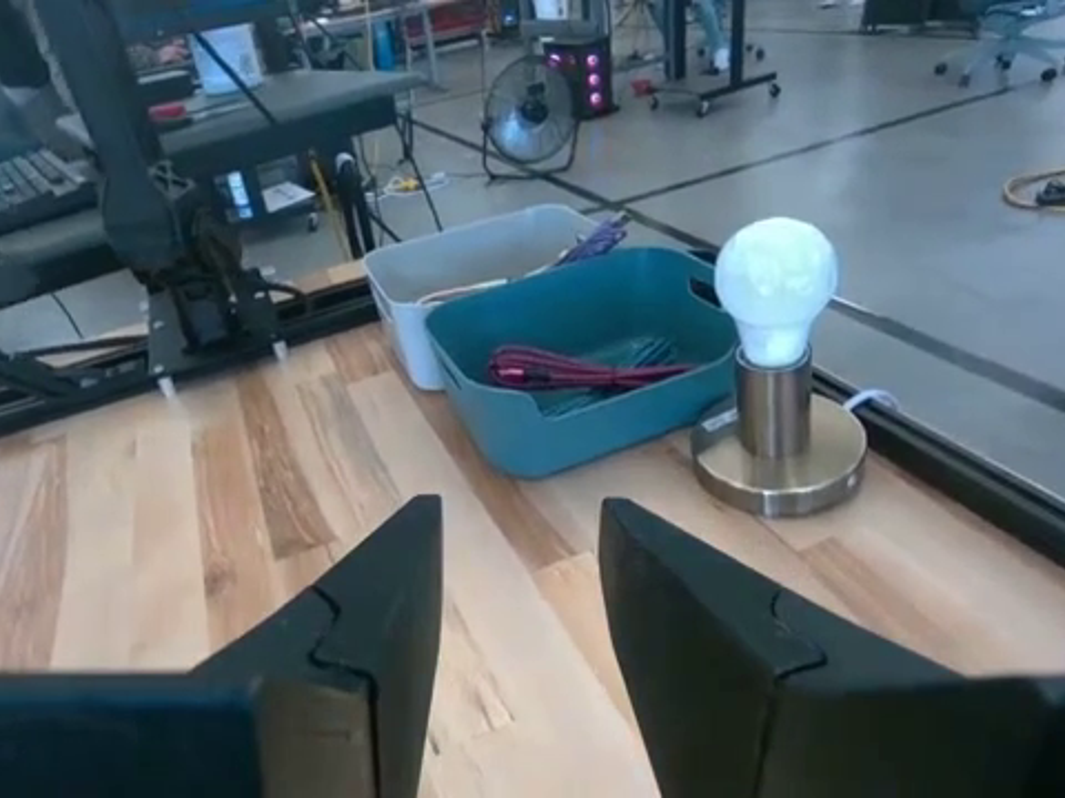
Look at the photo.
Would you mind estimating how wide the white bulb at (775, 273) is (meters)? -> 0.055 m
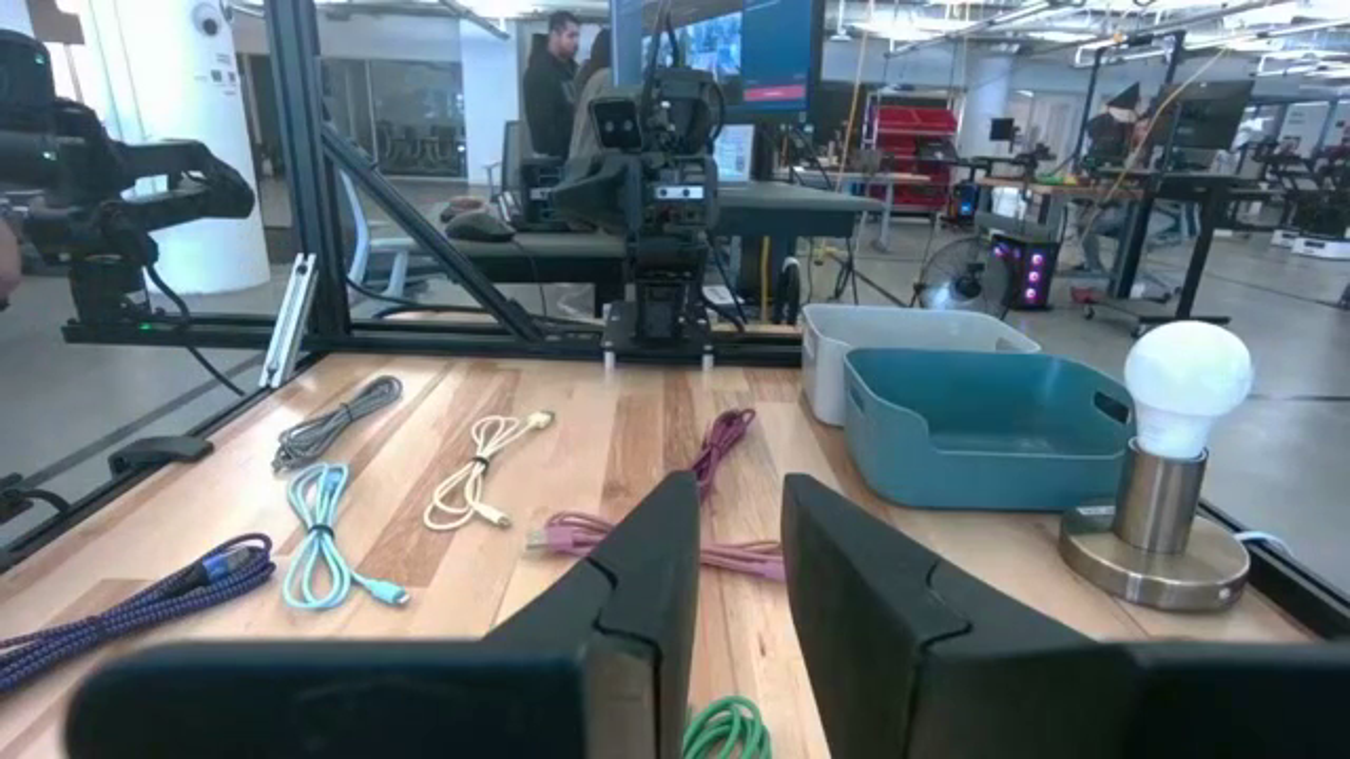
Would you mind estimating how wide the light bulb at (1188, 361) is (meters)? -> 0.072 m
